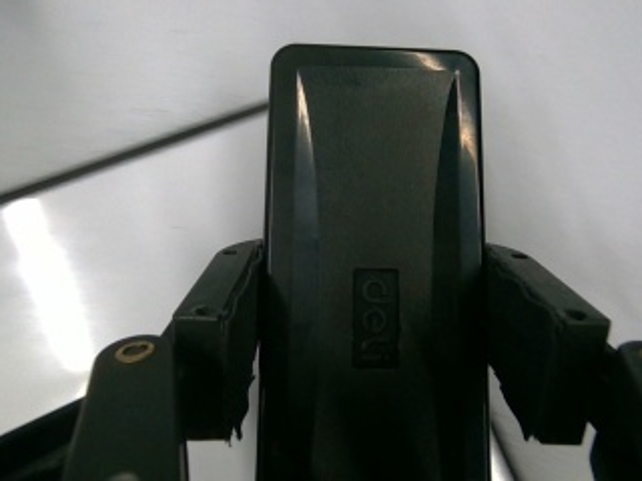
the surface at (299, 111) distance from viewpoint = 9 cm
the surface at (428, 145) z-depth = 8 cm
which farther the surface at (358, 241) or the surface at (47, 27) = The surface at (47, 27)
closest between the surface at (123, 187) and the surface at (394, 405) = The surface at (394, 405)
the surface at (458, 399) → the surface at (47, 27) length = 14 cm
